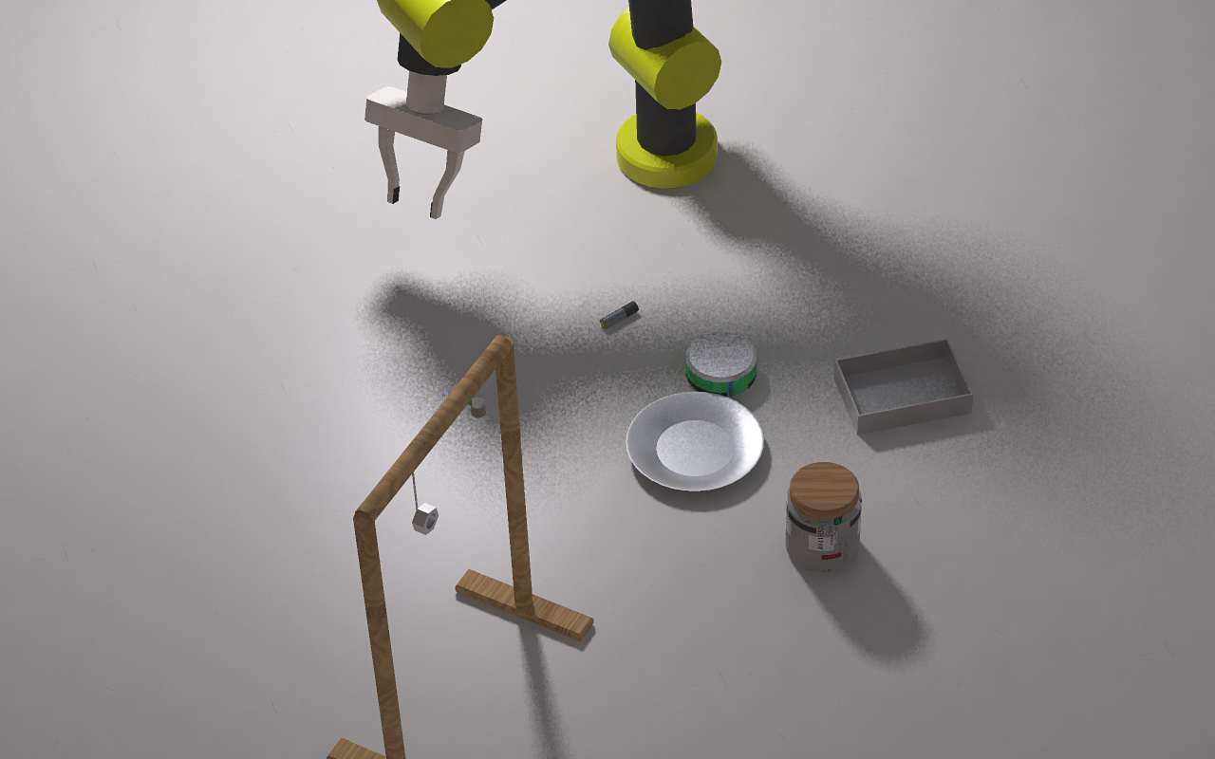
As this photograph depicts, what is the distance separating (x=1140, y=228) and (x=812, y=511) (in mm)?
720

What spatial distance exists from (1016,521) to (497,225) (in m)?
0.799

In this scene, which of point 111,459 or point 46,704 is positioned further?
point 111,459

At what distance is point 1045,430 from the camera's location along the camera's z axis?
337.3 centimetres

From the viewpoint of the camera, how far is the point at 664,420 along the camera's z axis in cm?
339.1

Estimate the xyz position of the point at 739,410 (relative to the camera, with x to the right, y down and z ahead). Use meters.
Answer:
(0.156, 0.036, 3.390)

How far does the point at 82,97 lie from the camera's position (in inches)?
152.14

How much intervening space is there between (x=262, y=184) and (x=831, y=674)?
3.541 feet

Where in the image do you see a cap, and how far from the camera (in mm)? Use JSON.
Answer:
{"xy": [477, 407], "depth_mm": 2881}

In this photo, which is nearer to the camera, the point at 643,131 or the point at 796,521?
the point at 796,521

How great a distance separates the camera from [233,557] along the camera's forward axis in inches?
128.78

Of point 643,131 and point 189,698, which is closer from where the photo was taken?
point 189,698

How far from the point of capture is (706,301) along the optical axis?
3.546 meters

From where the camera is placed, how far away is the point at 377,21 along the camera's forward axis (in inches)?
155.97

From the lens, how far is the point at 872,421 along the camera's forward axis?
11.047ft

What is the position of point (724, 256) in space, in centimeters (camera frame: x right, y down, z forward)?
(14.7, -15.4, 360.2)

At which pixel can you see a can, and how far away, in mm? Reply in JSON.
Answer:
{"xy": [720, 363], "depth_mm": 3418}

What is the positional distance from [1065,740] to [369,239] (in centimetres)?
113.3

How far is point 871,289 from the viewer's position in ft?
11.651
